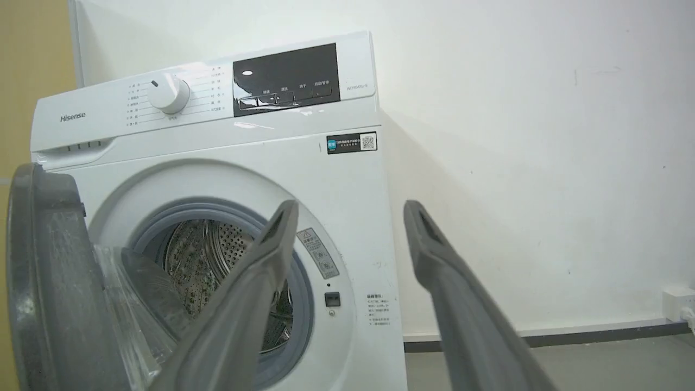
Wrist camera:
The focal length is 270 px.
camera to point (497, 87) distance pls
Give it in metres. Looks like 0.753 m.
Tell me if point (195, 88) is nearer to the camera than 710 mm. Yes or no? Yes.
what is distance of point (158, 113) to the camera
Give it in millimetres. The depth is 397 mm.
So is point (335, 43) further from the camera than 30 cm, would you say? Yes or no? Yes.
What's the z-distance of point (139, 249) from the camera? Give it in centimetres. Depth: 43.5 cm.
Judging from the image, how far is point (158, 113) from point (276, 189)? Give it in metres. 0.217 m or so.
